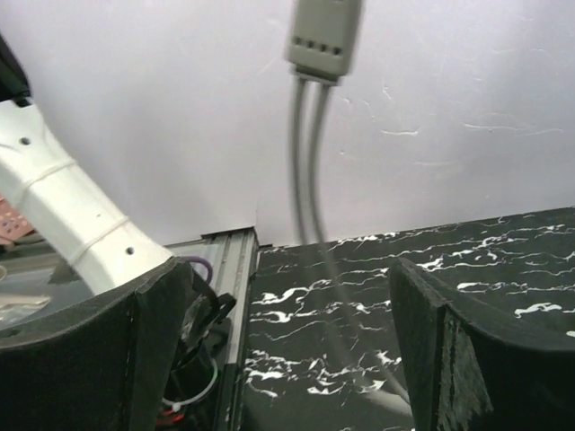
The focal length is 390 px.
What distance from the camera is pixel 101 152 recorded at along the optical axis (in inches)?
25.00

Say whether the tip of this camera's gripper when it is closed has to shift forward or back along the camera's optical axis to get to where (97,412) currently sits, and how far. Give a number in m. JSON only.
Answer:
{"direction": "back", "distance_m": 0.067}

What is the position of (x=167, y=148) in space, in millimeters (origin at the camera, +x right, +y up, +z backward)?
(-190, 106, -630)

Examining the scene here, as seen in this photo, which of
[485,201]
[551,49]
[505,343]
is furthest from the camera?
[485,201]

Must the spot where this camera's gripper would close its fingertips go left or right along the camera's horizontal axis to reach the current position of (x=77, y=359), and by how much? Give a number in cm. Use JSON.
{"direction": "left", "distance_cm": 4.0}

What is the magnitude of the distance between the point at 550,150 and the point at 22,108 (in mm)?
711

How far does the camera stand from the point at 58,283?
26.17 inches

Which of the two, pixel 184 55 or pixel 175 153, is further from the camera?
pixel 175 153

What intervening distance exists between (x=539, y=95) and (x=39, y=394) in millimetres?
697

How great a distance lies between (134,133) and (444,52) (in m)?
0.481

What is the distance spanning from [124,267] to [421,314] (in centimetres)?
29.3

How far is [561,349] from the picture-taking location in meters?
0.047

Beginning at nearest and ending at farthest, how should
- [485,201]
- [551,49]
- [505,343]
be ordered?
[505,343] → [551,49] → [485,201]

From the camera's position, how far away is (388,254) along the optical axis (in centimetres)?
57.7

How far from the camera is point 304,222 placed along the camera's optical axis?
0.677 metres

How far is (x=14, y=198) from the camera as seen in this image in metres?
0.329

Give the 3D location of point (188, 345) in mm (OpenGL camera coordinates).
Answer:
(-87, -115, -347)

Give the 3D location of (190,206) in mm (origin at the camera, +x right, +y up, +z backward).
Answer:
(-165, 15, -681)

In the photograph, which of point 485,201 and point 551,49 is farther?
point 485,201

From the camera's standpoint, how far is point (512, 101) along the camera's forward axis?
1.898 feet

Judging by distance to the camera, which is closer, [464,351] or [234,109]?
[464,351]

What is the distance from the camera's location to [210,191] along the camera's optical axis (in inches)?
26.22

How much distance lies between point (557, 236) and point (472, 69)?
274 millimetres

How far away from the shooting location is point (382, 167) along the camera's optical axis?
2.092ft

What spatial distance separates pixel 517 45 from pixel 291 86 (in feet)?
1.083

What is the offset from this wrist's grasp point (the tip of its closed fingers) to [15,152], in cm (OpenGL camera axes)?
(-21.8, 7.0, -17.2)

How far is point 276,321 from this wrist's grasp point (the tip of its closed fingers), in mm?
368
